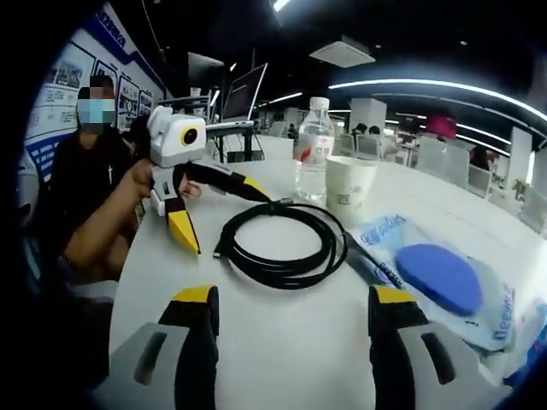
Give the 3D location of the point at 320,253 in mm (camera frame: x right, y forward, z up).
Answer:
(29, 172, -44)

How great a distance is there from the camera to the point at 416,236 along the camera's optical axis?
182 mm

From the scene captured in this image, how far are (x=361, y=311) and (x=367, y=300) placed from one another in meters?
0.013

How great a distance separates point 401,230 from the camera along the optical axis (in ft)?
0.636

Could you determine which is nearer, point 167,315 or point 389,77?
point 167,315

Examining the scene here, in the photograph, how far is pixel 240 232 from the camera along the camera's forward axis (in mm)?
215

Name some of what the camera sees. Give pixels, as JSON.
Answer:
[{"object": "blue pack", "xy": [444, 278]}]

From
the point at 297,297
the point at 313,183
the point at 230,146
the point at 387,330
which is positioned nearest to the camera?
the point at 387,330

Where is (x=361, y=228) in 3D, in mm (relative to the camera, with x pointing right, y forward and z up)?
(77, 185, -22)

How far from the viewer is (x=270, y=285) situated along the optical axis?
0.136 m

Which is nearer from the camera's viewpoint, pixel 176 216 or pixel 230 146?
pixel 176 216

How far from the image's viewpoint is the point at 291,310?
0.121 metres

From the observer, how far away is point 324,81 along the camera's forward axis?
13.567ft

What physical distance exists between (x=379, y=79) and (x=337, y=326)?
495.2cm

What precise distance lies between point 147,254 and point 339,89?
5733 mm

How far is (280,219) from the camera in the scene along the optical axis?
0.254 meters

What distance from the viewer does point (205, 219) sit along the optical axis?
0.235 metres

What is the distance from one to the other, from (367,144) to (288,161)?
2565 mm
